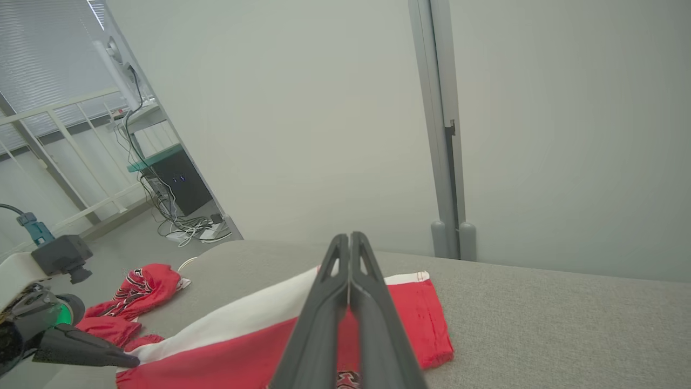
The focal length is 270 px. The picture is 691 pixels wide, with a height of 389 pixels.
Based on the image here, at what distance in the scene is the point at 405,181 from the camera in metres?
0.684

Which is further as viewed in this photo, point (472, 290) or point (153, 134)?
point (153, 134)

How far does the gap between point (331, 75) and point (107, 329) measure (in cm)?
66.1

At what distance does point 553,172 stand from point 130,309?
2.825 ft

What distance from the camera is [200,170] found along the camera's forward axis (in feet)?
3.636

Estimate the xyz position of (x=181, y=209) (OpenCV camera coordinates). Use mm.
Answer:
(-1187, -50, 1898)

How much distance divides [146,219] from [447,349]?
2.701 metres

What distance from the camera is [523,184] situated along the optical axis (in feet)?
1.817

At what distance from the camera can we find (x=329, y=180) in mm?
806

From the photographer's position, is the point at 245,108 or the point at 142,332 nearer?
the point at 142,332

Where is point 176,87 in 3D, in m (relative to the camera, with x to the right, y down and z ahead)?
(-0.581, -0.442, 0.894)

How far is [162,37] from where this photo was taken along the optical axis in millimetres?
795

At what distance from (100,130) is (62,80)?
44.0 cm

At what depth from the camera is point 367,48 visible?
553 millimetres

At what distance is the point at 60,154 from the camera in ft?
6.754

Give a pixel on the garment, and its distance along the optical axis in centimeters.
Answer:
(421,314), 32.2 centimeters

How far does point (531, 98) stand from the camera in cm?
46.8

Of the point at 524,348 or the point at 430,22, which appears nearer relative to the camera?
the point at 524,348
